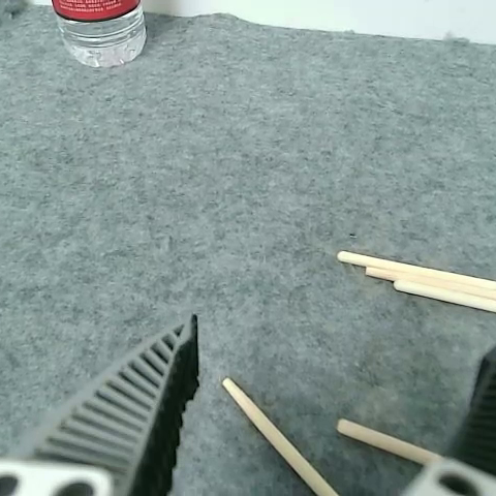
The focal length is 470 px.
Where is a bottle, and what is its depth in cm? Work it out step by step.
Pixel: (102, 31)
Endpoints: (61, 33), (146, 33)
Apparent span = 146 - 61 = 85 px
Physical span ≈ 5.8 cm
Distance from the camera = focal length · physical span / apparent span = 470 · 5.8 / 85 = 32.1 cm
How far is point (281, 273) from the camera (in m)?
0.223
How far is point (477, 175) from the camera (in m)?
0.257
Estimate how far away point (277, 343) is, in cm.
20.3
